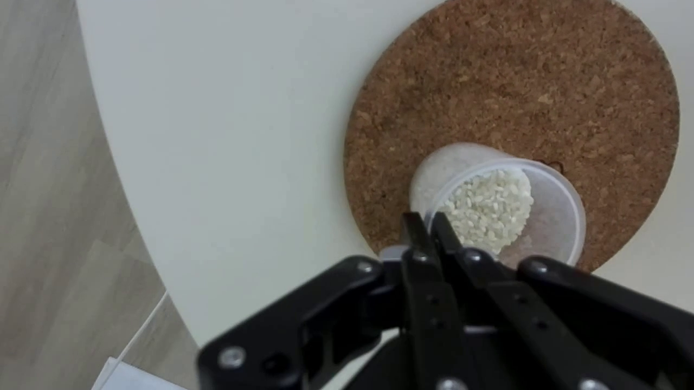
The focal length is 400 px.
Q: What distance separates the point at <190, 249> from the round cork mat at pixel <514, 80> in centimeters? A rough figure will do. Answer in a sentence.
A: The real-world distance between the point at <190, 249> and the round cork mat at pixel <514, 80> is approximately 21 cm.
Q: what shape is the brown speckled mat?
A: The mat is round.
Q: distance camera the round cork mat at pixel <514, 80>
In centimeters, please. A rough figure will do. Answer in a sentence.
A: Measured from the camera, the round cork mat at pixel <514, 80> is 21 cm away.
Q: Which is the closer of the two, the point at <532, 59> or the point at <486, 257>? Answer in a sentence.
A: Comparing the point at <532, 59> with the point at <486, 257>, the nearer to the camera is the point at <486, 257>.
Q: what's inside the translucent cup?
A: The cup has small white grains in it that look like rice.
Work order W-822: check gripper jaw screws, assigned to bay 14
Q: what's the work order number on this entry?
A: The work order number is W-822.
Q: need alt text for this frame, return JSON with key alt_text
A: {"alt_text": "Wrist camera view of a black gripper at a translucent cup of white grains on a cork mat, on a white table"}
